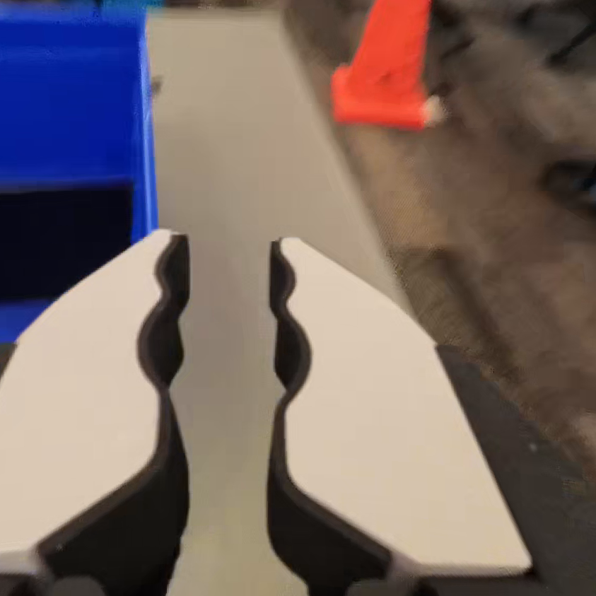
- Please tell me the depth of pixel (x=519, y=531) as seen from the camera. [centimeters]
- 7.0 cm
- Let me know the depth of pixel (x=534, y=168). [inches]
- 72.1 in
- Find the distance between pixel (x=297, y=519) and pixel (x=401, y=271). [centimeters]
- 136.6 cm
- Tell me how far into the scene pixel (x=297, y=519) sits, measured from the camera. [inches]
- 2.8 in
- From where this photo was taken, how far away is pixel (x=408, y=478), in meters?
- 0.074 m
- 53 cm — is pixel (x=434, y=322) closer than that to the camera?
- nope
